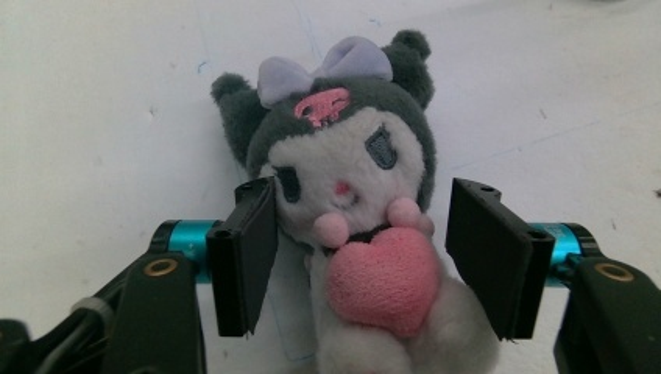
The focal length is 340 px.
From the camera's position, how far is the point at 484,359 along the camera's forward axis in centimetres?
7.5

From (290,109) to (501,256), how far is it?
2.75 inches

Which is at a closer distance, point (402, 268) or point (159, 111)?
point (402, 268)

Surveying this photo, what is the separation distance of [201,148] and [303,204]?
81 mm

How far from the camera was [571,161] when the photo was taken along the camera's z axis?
0.148 m

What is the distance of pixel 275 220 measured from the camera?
89 millimetres

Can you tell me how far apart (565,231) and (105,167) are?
173 millimetres

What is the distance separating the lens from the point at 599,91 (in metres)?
0.162

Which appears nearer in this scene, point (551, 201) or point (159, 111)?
point (551, 201)

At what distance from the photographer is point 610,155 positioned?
149mm

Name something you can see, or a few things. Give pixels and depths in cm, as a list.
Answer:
- small plush toy (351, 179): 9.2 cm

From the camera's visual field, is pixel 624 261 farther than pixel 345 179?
Yes

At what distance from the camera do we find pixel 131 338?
0.157ft

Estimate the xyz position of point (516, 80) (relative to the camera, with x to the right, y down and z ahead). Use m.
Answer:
(0.092, -0.052, 0.165)

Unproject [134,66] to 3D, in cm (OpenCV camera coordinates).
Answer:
(-10.0, -6.2, 17.3)

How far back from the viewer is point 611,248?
13.4 centimetres

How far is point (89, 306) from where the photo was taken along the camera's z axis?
0.200 feet
